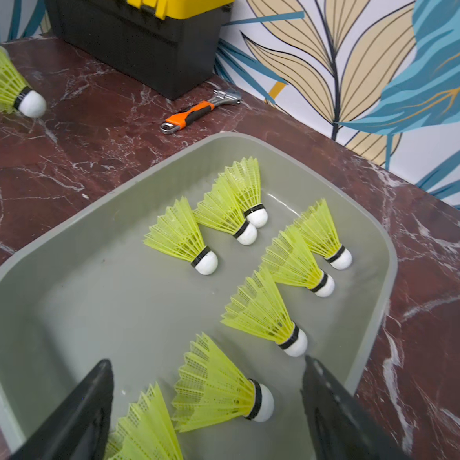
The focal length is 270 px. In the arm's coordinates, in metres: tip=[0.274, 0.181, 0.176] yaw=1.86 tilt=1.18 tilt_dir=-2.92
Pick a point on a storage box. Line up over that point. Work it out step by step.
Storage box: at (101, 306)
Going straight down, the gripper lands at: (175, 420)
Error right in the image ~ -0.079 m
Error up in the image ~ 0.084 m
Image right, in the arm's axes = (cos(yaw), sin(yaw)) = (cos(1.86), sin(1.86)) = (-0.285, 0.958)
Image up, in the arm's axes = (-sin(yaw), cos(yaw)) = (-0.958, -0.285)
Move = error right * image right + error up * image up = -0.079 * (-0.285, 0.958) + 0.084 * (-0.958, -0.285) = (-0.058, -0.100) m
Goal = tip + move = (0.274, 0.181) + (-0.058, -0.100) = (0.216, 0.081) m
Length of the move = sqrt((-0.058)**2 + (-0.100)**2) = 0.116 m
Already lined up (within 0.02 m)? 0.116 >= 0.02, so no
